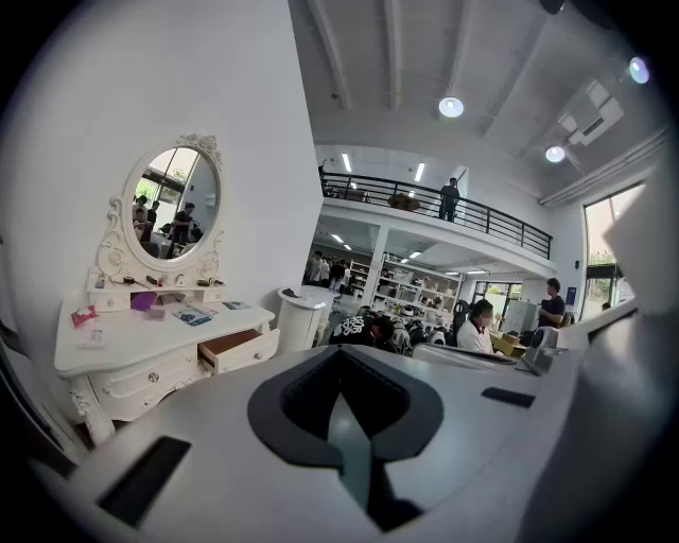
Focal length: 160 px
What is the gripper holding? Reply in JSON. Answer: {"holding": null}
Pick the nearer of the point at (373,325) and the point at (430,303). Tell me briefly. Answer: the point at (373,325)
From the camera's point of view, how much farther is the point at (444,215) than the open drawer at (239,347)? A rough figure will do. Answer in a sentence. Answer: I'd say 2.9 m.
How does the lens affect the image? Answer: Fisheye distortion with dark corners
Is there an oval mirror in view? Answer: Yes, there is an oval mirror with an ornate white frame.
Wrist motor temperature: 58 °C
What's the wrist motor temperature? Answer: The wrist motor temperature is 58 °C.
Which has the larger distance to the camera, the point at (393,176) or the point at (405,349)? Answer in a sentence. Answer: The point at (393,176) is the more distant one.
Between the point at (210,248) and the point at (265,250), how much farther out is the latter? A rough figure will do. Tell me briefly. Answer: Close to 0.5 m.
